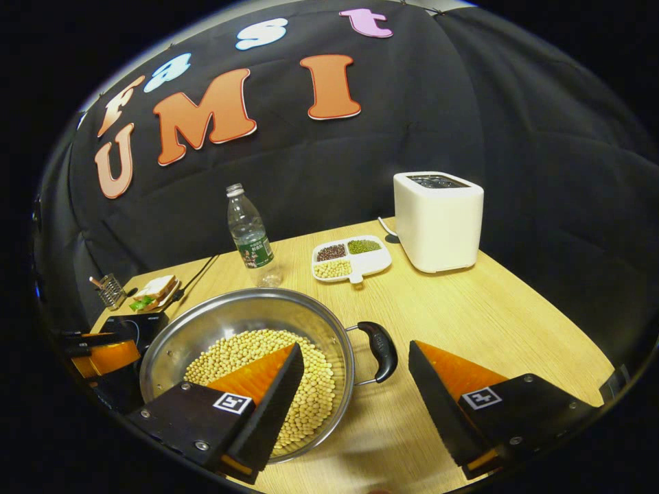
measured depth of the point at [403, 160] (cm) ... 63.2
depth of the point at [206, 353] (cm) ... 24.7
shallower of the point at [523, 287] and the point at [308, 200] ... point at [523, 287]
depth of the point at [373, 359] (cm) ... 22.8
